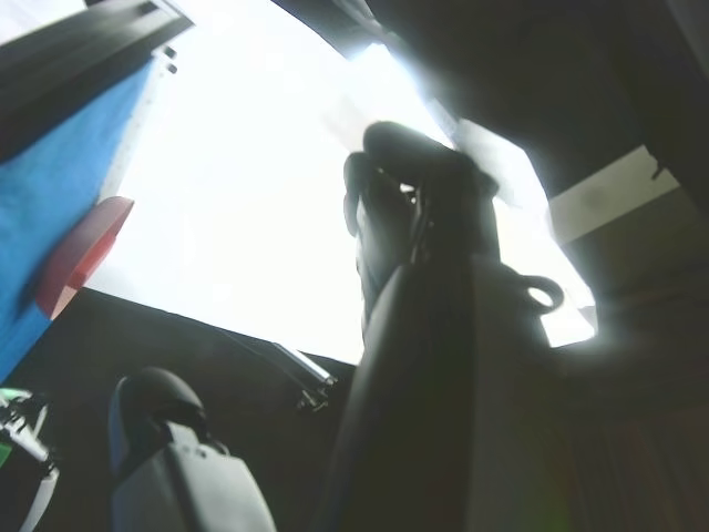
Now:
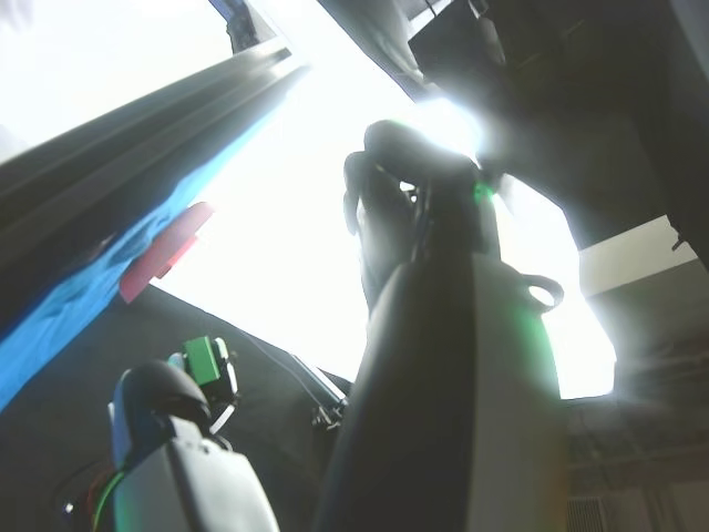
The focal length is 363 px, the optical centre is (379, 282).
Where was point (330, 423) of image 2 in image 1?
[316, 405]
